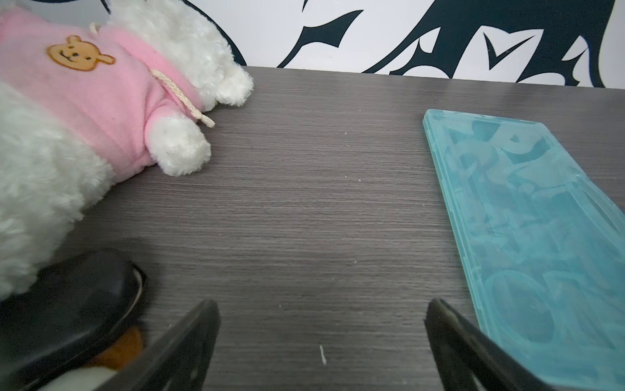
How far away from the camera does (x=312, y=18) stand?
13.66 inches

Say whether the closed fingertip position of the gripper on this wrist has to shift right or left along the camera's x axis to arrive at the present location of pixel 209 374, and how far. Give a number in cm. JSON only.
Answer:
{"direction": "left", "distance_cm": 6.3}

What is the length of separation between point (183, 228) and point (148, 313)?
0.06 metres

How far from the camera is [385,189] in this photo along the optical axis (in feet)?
0.72

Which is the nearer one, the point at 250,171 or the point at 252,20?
the point at 250,171

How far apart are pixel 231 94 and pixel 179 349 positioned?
26.5 cm

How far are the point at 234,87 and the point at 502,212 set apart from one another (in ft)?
1.05

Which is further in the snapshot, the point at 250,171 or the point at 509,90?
the point at 509,90

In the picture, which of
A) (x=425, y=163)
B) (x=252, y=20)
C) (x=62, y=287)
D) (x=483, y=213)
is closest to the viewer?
(x=62, y=287)

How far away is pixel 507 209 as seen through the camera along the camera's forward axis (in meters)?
0.21

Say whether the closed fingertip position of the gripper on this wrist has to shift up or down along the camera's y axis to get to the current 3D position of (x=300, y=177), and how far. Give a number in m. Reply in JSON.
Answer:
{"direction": "up", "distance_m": 0.063}

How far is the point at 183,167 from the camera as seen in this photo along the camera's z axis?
0.663 feet

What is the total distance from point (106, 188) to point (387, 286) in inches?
9.30

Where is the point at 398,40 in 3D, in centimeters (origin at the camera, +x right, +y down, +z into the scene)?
(14.0, -23.7, 37.1)

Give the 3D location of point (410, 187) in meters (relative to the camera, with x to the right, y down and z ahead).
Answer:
(0.097, -0.002, 0.224)

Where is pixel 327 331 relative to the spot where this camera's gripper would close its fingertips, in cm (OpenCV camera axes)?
(0.8, 3.8, 5.0)

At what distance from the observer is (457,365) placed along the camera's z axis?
3.22 inches

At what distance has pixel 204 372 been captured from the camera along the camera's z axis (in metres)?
0.08

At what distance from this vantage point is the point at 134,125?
0.19 metres

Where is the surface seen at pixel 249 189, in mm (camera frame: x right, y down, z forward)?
(-63, 0, 206)

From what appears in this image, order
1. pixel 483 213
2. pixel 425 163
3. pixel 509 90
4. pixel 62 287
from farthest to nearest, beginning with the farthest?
1. pixel 509 90
2. pixel 425 163
3. pixel 483 213
4. pixel 62 287

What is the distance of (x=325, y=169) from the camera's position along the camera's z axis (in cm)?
23.1

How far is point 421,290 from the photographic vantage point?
0.17 m

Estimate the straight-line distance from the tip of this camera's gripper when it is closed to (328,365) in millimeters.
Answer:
66

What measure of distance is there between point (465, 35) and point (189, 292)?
507 millimetres

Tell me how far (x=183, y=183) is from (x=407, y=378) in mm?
226

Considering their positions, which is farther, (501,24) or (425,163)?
(501,24)
